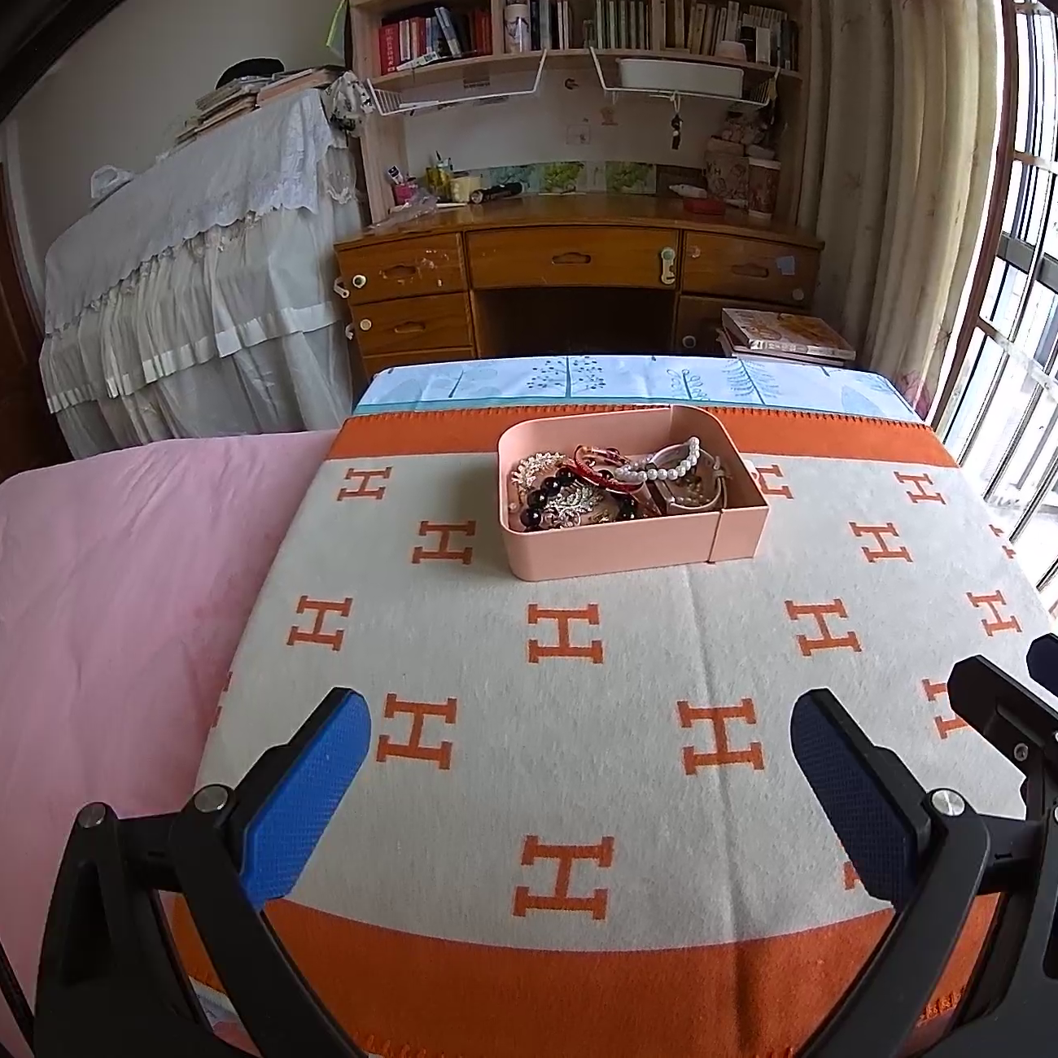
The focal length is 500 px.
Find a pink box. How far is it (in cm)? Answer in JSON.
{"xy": [724, 534], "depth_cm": 32.3}
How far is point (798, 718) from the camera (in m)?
0.102
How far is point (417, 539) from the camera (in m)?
0.366
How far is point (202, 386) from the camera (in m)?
1.100
